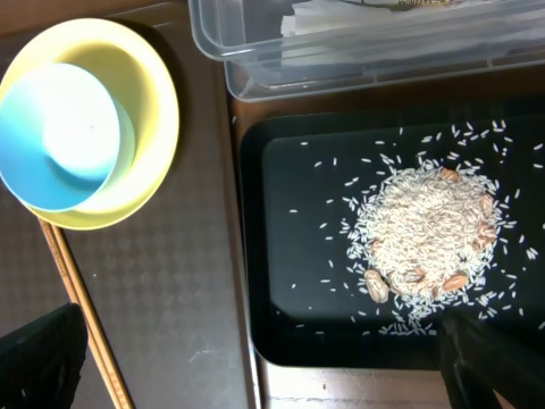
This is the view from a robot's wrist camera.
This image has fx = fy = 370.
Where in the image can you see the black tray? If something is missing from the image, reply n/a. x=293, y=307
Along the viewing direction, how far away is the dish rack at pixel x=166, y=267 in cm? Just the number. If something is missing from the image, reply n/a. n/a
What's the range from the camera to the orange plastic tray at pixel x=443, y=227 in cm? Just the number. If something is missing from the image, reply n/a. n/a
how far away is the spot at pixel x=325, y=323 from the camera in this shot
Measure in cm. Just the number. 31.0
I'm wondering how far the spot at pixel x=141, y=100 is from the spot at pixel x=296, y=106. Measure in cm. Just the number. 13.8
